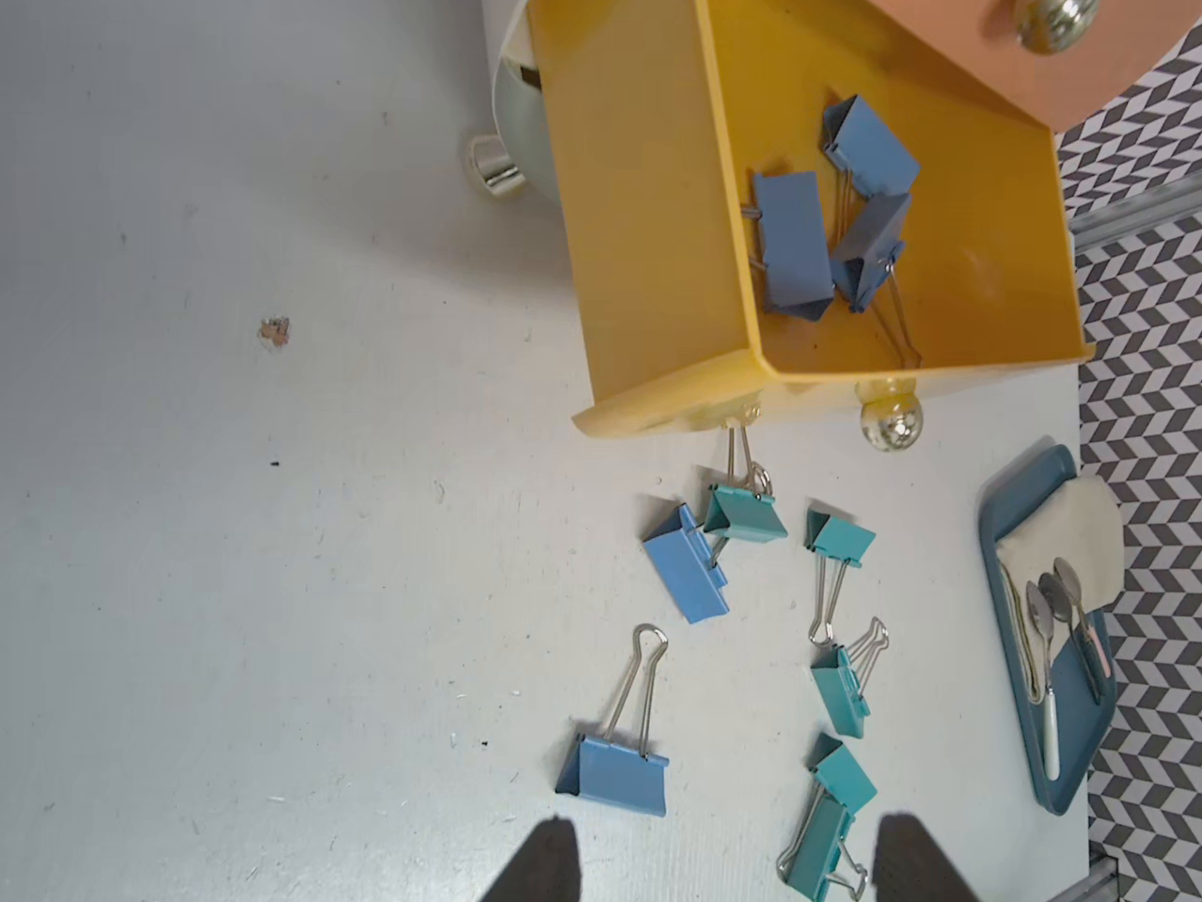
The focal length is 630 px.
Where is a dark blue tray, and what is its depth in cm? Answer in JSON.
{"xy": [1016, 498], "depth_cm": 60.7}
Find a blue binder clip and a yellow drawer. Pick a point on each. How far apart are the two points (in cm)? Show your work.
Blue binder clip: pixel (677, 548), depth ≈ 32.2 cm
Yellow drawer: pixel (696, 36), depth ≈ 14.1 cm
Difference in the image plane ≈ 12.8 cm
Depth difference = 32.2 − 14.1 = 18.1 cm
Distance = √(difference in the image plane² + depth difference²) = √(12.8² + 18.1²) = 22.2 cm
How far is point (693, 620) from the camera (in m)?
0.34
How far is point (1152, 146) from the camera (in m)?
0.70
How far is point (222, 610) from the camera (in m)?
0.21
